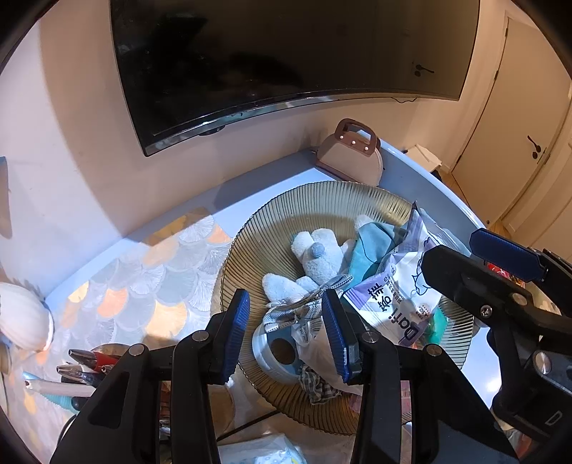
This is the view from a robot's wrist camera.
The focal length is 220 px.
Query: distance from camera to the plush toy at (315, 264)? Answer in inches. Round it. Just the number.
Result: 9
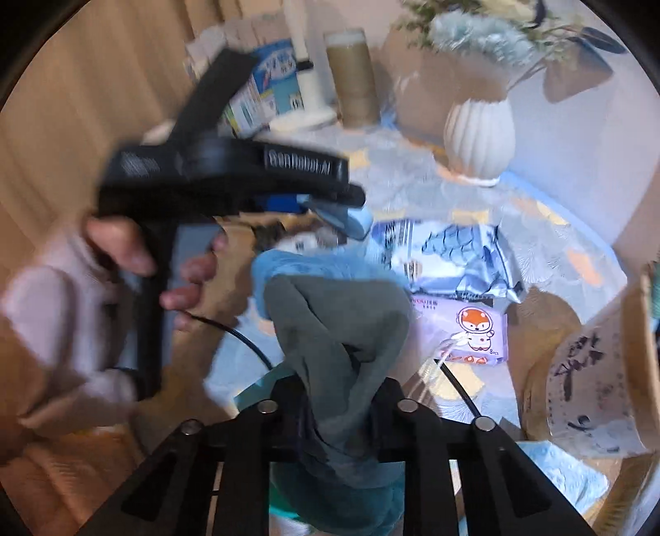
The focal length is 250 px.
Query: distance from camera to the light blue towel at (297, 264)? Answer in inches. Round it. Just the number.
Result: 6
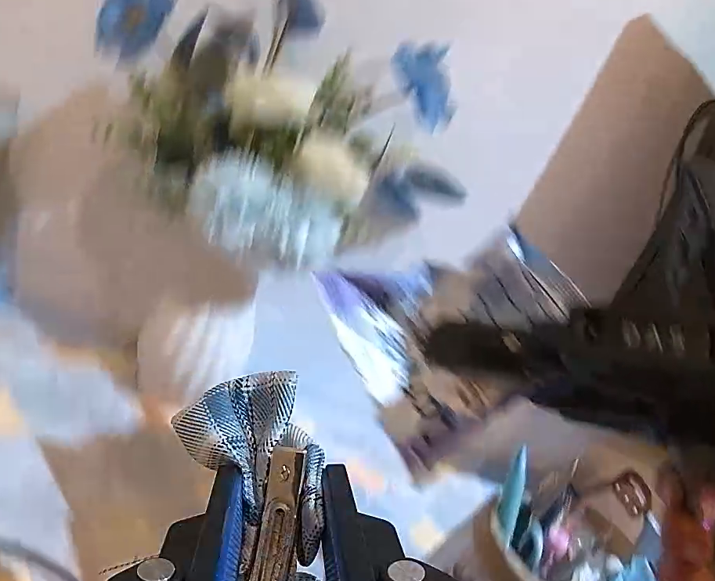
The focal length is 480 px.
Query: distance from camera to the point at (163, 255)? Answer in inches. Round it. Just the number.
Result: 16
